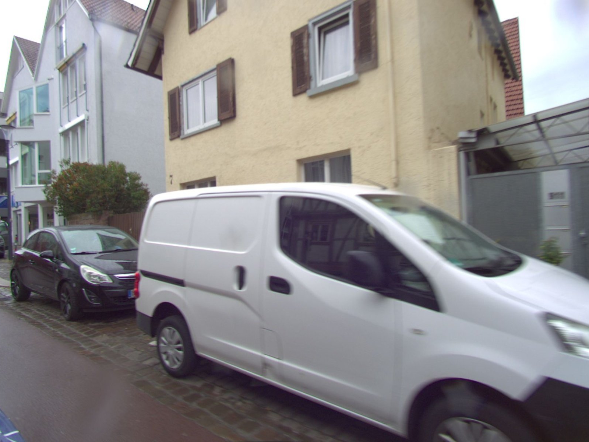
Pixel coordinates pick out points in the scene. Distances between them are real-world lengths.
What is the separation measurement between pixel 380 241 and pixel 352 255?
52.5 inches

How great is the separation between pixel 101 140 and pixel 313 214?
18862 millimetres

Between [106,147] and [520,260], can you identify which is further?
[106,147]

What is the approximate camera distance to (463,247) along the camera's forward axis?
6.88ft

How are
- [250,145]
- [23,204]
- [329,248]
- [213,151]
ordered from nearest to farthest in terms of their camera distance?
[329,248] → [250,145] → [213,151] → [23,204]

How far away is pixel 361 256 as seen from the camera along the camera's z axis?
373 cm

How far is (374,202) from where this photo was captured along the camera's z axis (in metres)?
2.34

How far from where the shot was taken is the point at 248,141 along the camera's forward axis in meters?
8.99

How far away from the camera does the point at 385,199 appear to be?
232 cm

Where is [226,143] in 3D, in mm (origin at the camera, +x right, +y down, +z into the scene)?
(-1782, -1981, 9513)

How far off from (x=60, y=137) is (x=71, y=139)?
1.54 m

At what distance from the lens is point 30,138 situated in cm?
2140

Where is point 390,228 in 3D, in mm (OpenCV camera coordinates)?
(566, 43, 2215)

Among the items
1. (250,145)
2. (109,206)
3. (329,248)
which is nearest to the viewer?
(329,248)

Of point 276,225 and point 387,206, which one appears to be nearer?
point 387,206

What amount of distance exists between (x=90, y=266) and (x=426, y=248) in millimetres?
5123

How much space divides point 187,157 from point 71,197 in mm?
7096

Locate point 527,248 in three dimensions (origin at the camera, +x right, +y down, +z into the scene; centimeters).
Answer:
(173, 20, 285)

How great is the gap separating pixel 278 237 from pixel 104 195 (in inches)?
560

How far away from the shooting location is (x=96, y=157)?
17.9m

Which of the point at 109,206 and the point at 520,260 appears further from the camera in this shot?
the point at 109,206

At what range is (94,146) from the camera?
18.0m

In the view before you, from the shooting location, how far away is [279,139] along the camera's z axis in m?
8.34
